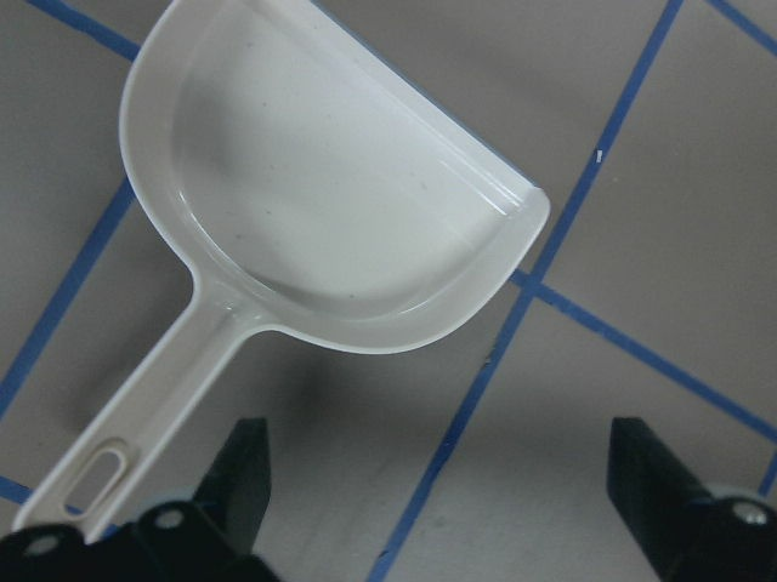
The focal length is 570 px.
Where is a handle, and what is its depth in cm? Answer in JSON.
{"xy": [136, 424], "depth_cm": 28.5}
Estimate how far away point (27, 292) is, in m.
0.297
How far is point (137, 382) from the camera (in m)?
0.280
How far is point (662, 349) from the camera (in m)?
0.390
